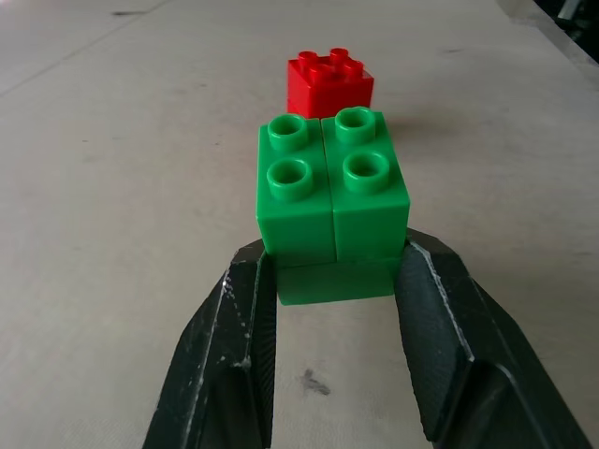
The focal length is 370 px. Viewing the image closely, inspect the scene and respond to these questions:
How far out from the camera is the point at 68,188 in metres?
0.157

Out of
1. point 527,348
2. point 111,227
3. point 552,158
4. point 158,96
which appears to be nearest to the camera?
point 527,348

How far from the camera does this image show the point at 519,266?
124mm

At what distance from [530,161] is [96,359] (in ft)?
0.636

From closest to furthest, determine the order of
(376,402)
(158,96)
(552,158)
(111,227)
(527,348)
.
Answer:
(527,348) → (376,402) → (111,227) → (552,158) → (158,96)

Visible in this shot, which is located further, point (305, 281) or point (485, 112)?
point (485, 112)

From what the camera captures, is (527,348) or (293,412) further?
(293,412)

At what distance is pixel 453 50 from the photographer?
28.2 centimetres

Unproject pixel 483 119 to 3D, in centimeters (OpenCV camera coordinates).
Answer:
(10.2, -5.9, 20.5)

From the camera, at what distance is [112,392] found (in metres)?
0.094

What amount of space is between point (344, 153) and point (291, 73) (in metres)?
0.107

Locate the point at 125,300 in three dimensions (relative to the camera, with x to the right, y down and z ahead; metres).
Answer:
(-0.054, 0.024, 0.115)

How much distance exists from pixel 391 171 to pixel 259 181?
0.101 ft

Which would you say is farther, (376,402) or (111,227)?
(111,227)

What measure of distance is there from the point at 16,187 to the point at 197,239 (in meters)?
0.090

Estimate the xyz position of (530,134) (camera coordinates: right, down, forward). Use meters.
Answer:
(0.122, -0.049, 0.194)

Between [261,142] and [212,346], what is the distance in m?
0.054

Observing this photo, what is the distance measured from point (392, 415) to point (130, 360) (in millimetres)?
70

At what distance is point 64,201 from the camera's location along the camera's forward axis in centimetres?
15.1

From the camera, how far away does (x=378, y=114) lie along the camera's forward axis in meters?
0.097

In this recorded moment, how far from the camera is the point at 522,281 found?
0.118 metres

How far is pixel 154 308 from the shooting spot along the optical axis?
0.112 metres

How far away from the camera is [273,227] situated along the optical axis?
83mm
